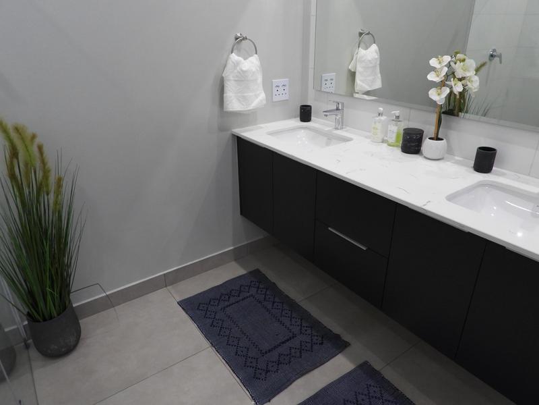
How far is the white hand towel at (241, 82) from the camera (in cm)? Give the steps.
Opposite edges: (234, 53), (234, 112)
Real size ≈ 33.3 cm
Size in the image = 112 - 53 = 59 px
Focal length ≈ 370 px
Distance from the camera = focal length · real size / size in the image = 370 · 33.3 / 59 = 208.8 cm
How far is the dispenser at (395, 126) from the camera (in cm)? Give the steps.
Opposite edges: (396, 111), (393, 146)
Real size ≈ 18.5 cm
Size in the image = √((396 - 393)² + (146 - 111)²) = 35 px
Distance from the camera = focal length · real size / size in the image = 370 · 18.5 / 35 = 195.6 cm
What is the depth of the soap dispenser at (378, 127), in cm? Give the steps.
Opposite edges: (379, 107), (377, 142)
Real size ≈ 18.8 cm
Size in the image = √((379 - 377)² + (142 - 107)²) = 35 px
Distance from the camera = focal length · real size / size in the image = 370 · 18.8 / 35 = 198.7 cm
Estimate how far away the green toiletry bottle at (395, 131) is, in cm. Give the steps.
Opposite edges: (397, 111), (393, 146)
Real size ≈ 18.5 cm
Size in the image = √((397 - 393)² + (146 - 111)²) = 35 px
Distance from the camera = focal length · real size / size in the image = 370 · 18.5 / 35 = 195.6 cm
